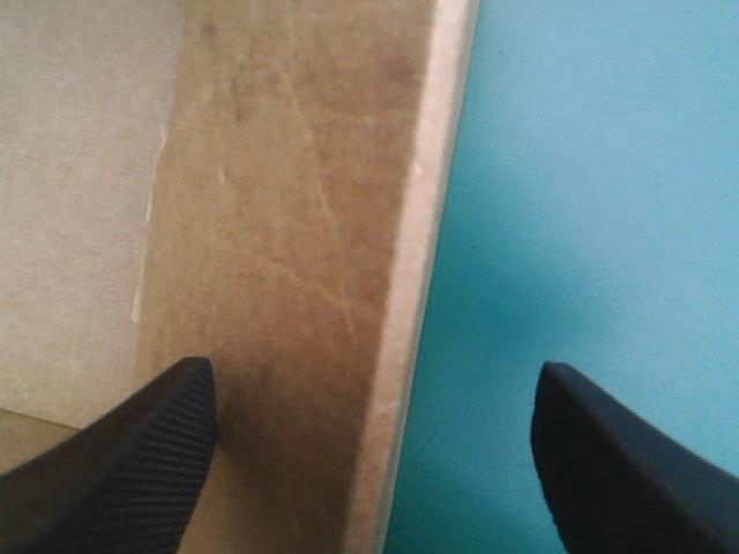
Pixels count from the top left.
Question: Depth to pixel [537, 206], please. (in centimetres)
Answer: The camera is 18.1 cm from pixel [537, 206].

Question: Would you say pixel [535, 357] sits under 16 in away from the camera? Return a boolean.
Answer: True

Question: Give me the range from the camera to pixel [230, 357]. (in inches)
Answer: It's roughly 5.1 in from the lens.

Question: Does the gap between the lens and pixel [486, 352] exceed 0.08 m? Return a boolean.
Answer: True

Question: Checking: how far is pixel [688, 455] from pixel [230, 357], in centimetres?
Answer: Estimated: 9.0 cm.

